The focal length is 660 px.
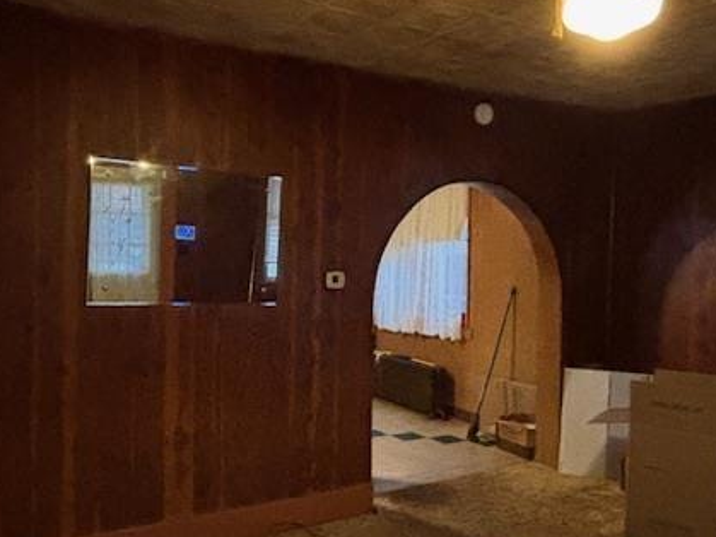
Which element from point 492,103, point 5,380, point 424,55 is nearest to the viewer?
point 5,380

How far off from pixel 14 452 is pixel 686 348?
149 inches

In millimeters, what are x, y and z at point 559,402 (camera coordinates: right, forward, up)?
(1360, 4429, -904)

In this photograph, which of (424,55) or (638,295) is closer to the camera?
(424,55)

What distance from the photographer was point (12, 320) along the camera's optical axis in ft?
9.18

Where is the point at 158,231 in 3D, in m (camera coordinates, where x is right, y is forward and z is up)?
(-0.93, 3.12, 0.17)

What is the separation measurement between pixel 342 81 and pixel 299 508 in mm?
2270

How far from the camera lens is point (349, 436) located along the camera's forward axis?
3.64m

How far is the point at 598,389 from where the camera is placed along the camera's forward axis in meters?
4.20

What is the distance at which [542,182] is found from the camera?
4.32 m

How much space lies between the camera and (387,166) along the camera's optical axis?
372cm

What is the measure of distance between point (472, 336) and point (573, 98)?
7.59ft

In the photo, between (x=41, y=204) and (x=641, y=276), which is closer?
(x=41, y=204)

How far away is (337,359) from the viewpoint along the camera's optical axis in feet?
11.8

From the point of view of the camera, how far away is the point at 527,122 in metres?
4.24

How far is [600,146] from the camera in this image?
179 inches

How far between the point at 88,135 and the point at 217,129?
0.59 meters

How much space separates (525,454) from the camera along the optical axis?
4.68m

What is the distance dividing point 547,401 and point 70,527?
9.89 ft

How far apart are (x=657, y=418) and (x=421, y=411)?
294cm

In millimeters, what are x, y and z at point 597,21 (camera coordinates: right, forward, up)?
(608, 1683, 627)

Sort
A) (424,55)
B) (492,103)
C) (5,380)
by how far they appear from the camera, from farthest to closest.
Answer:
(492,103)
(424,55)
(5,380)
